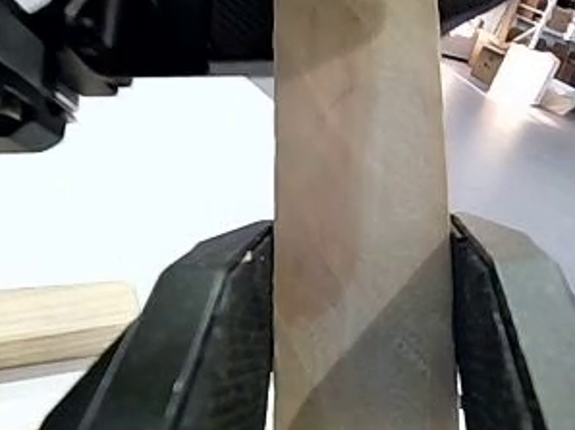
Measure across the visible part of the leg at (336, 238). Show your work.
True size ≈ 2.8 cm
Endpoints: (274, 241), (448, 235)
Size in the image = √((448 − 274)² + (241 − 235)²) = 174 px
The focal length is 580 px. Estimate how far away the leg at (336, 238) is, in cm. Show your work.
Depth = focal length × true size / size in the image = 580 × 2.8 / 174 = 9.3 cm
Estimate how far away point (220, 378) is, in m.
0.069
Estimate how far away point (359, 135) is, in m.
0.100
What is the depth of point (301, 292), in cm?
9.3
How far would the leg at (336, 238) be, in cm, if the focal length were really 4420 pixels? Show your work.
Depth = focal length × true size / size in the image = 4420 × 2.8 / 174 = 71.1 cm
